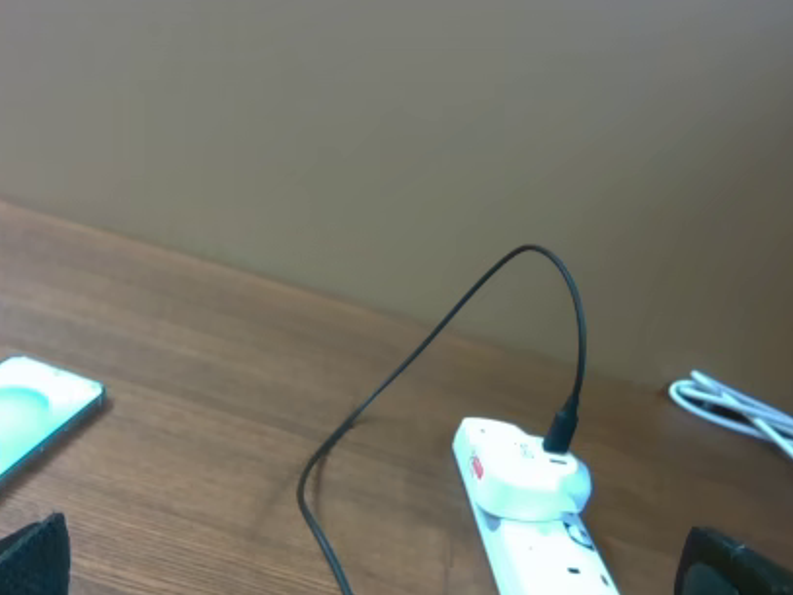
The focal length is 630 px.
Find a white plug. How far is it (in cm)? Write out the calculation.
Pixel: (528, 484)
Edges: (499, 516), (535, 438)
Span in the image = sqrt((535 - 499)**2 + (516 - 438)**2) = 86 px
Actual span ~ 5.3 cm
Distance = focal length * actual span / span in the image = 630 * 5.3 / 86 = 38.8 cm
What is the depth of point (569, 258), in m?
0.618
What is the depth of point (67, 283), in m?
0.520
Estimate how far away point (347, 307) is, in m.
0.634
